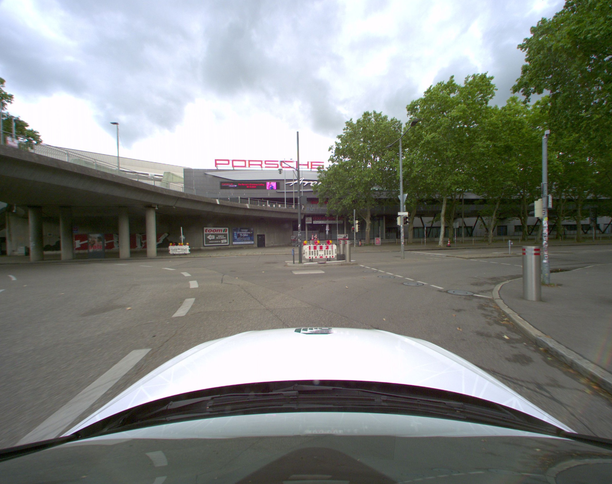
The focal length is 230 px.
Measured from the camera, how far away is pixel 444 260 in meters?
14.8

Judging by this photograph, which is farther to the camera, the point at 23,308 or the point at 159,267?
the point at 159,267

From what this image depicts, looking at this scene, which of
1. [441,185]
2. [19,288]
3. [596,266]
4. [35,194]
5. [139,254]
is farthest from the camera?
[139,254]

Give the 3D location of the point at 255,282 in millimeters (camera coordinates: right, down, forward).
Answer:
(-2008, 1504, 8389)

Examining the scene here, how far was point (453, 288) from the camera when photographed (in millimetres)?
7225

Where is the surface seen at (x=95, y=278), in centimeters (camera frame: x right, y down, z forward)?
(-943, 163, 1005)

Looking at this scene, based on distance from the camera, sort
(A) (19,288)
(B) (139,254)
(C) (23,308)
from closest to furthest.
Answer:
(C) (23,308), (A) (19,288), (B) (139,254)

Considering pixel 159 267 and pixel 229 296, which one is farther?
pixel 159 267

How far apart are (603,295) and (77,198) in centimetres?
3018

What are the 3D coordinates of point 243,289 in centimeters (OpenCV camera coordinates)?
(-211, 152, 725)

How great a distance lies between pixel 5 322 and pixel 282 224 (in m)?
37.8

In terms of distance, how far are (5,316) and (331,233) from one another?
41.5m

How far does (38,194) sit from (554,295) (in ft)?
97.6

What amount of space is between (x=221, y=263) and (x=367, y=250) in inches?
674

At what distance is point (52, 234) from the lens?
1162 inches

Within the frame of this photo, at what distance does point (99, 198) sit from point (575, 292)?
2855 centimetres

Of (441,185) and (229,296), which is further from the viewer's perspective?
(441,185)

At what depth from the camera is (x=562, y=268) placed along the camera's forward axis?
10915mm

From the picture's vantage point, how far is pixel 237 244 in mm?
36023

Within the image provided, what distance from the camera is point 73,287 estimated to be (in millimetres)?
8070

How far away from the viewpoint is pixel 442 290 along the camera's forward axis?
6.94 metres

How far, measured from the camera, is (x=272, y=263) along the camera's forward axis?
14.7 meters

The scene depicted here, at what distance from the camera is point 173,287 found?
766 cm
